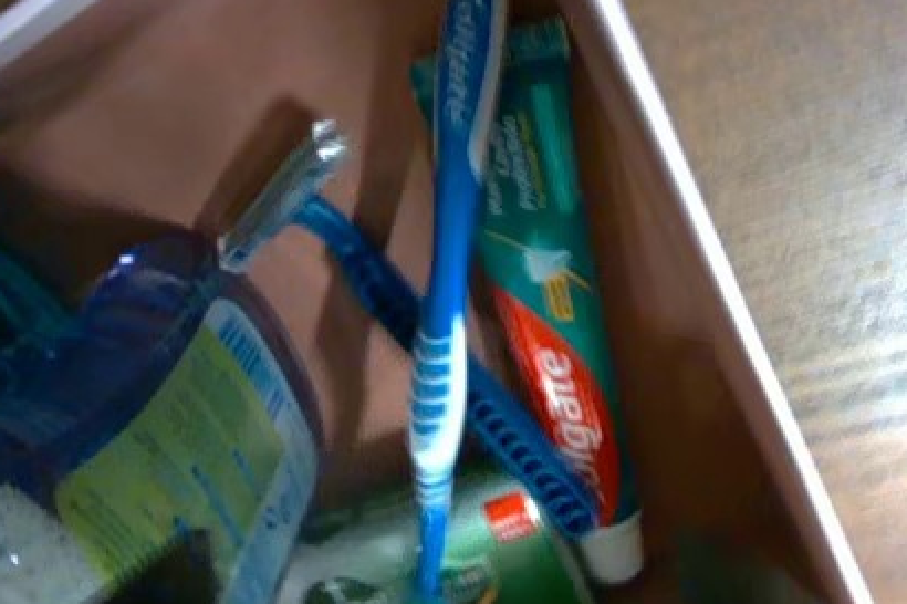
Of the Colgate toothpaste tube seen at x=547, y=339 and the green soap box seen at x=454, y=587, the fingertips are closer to the Colgate toothpaste tube.
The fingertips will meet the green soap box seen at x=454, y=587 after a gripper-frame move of 0.8 cm to the right, 8.1 cm down and 7.4 cm forward.
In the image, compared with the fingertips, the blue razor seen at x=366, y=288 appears higher.
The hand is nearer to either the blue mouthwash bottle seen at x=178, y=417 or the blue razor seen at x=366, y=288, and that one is the blue mouthwash bottle.
